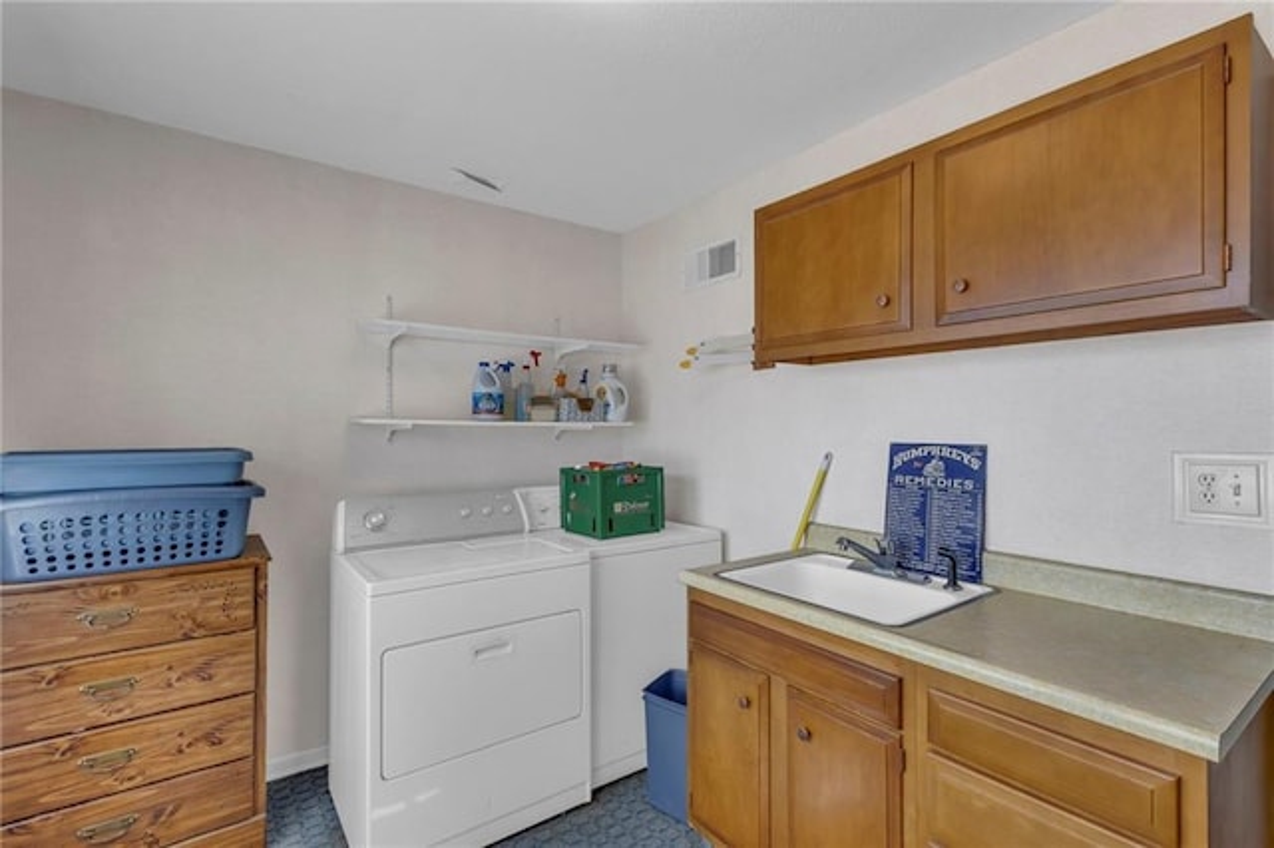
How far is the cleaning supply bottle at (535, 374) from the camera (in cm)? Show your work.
Opposite edges: (535, 349), (537, 394)
Actual size ≈ 22.0 cm
Size in the image = sqrt((537 - 535)^2 + (394 - 349)^2) = 45 px
Focal length ≈ 600 px
Depth = focal length * actual size / size in the image = 600 * 22.0 / 45 = 293.3 cm
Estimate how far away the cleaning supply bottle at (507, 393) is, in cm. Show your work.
Opposite edges: (506, 360), (507, 420)
Actual size ≈ 27.9 cm
Size in the image = sqrt((507 - 506)^2 + (420 - 360)^2) = 60 px
Depth = focal length * actual size / size in the image = 600 * 27.9 / 60 = 279.0 cm
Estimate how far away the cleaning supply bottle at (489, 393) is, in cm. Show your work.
Opposite edges: (487, 360), (487, 420)
Actual size ≈ 26.0 cm
Size in the image = 420 - 360 = 60 px
Depth = focal length * actual size / size in the image = 600 * 26.0 / 60 = 260.0 cm
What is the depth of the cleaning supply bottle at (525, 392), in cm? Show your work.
Opposite edges: (524, 363), (524, 422)
Actual size ≈ 27.4 cm
Size in the image = 422 - 363 = 59 px
Depth = focal length * actual size / size in the image = 600 * 27.4 / 59 = 278.6 cm
